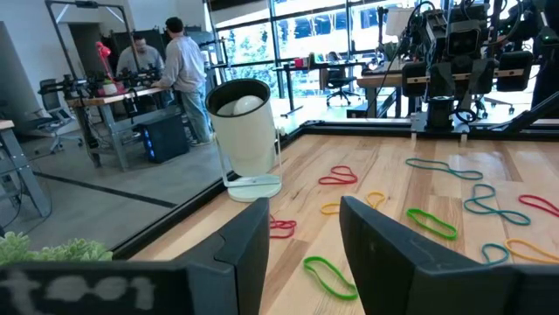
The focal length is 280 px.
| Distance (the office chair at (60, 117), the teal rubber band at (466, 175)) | 452 cm |
